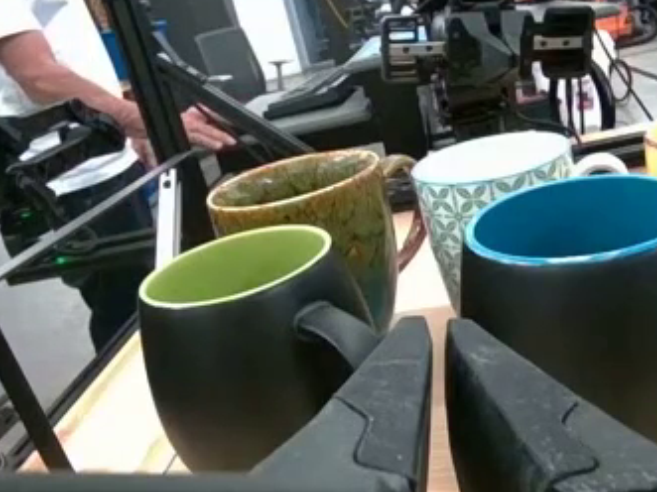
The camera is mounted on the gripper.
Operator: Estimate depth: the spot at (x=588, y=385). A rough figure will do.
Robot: 8in.
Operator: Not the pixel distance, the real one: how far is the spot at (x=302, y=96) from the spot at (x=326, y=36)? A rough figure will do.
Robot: 161in.
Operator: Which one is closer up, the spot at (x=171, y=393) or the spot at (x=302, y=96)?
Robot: The spot at (x=171, y=393).
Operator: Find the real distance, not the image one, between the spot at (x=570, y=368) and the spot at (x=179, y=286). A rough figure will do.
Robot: 7in.
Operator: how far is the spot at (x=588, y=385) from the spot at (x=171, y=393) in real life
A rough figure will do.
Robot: 6in.
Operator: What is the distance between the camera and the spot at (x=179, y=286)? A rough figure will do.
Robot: 13in.
